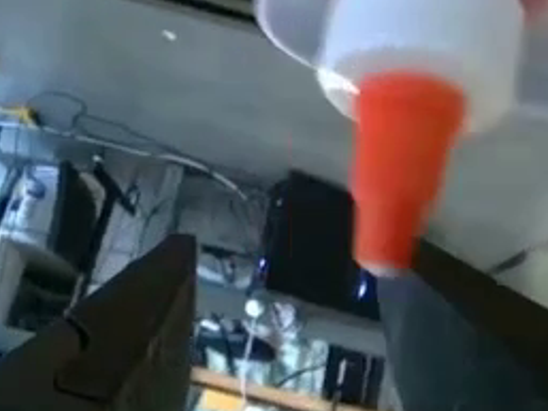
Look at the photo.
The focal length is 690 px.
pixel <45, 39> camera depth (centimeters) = 213
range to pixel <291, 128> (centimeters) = 239
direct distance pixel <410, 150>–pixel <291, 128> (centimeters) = 230
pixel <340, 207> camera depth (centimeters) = 305
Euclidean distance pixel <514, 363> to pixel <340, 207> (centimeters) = 299
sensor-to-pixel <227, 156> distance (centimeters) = 275
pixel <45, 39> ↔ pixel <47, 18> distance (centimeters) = 15
